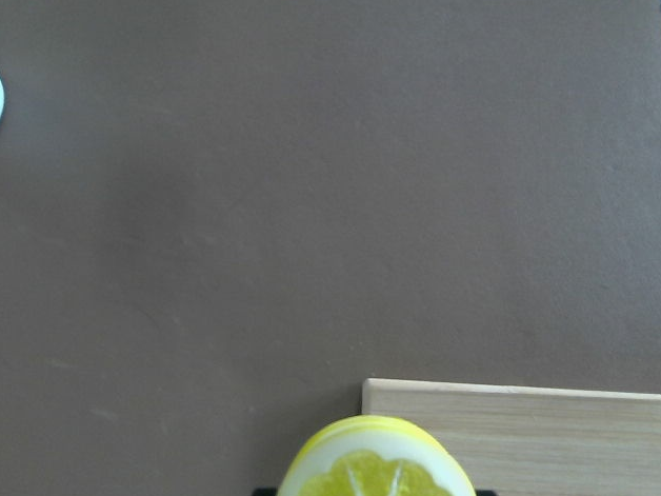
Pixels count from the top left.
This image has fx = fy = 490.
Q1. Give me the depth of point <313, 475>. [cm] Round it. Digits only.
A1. 12

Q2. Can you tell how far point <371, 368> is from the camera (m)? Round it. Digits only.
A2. 0.24

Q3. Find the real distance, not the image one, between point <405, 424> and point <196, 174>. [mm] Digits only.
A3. 180

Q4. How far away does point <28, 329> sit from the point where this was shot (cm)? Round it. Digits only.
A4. 25

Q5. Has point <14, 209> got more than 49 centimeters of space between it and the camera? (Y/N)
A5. N

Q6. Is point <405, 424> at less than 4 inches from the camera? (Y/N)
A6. N

